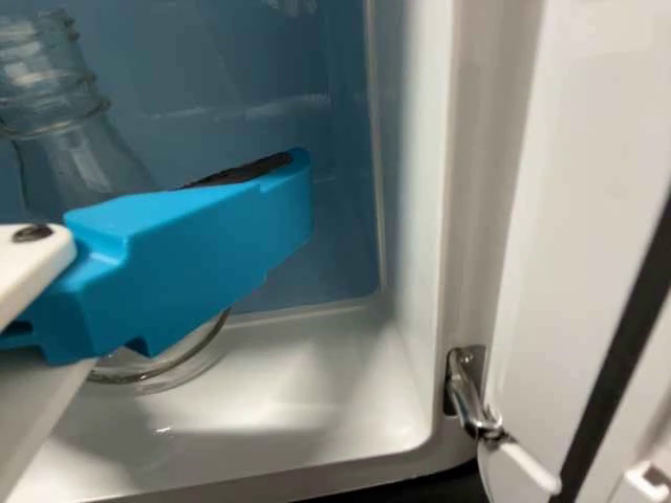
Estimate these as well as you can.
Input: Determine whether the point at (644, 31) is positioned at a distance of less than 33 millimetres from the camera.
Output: no
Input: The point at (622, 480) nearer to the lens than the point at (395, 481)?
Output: yes
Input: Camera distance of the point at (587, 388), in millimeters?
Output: 102 millimetres
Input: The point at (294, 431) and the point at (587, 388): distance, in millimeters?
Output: 112 millimetres
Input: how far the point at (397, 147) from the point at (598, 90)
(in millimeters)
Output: 80 millimetres
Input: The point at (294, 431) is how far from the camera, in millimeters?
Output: 178 millimetres
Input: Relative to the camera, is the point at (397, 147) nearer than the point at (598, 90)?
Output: no
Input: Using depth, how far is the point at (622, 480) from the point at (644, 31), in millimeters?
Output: 91 millimetres
